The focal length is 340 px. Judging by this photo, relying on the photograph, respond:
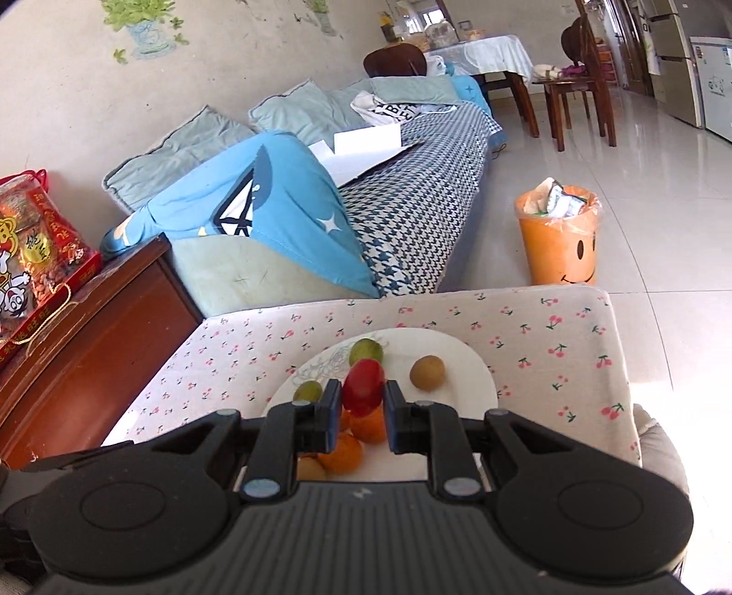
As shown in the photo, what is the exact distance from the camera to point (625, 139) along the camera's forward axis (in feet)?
4.67

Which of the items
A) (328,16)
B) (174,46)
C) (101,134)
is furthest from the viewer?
(328,16)

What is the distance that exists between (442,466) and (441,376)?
0.637 feet

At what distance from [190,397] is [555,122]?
213.6 cm

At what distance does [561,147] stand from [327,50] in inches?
55.88

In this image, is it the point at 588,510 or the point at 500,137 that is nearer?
the point at 588,510

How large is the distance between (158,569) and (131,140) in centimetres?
106.9

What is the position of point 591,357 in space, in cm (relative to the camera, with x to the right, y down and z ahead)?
(18.0, 3.8, 22.0)

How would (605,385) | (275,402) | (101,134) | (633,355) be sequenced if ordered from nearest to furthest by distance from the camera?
(605,385) < (275,402) < (633,355) < (101,134)

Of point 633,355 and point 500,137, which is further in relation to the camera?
point 500,137

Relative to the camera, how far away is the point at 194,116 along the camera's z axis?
86.0cm

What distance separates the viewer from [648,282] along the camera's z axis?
0.62 metres

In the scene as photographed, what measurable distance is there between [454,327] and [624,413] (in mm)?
178

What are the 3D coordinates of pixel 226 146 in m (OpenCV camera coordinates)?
(-0.392, -0.474, 0.859)

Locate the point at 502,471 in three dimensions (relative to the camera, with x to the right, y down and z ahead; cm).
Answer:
(3.3, 3.8, 6.8)

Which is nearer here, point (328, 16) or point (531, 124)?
point (328, 16)

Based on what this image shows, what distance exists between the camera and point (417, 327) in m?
0.31

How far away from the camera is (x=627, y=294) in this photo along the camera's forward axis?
630 millimetres

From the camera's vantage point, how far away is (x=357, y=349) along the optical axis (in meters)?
0.29

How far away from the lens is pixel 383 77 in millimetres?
1457

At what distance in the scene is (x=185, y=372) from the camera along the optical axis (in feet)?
1.42

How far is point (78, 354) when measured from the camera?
1.150ft

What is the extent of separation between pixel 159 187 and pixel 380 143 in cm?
66.6
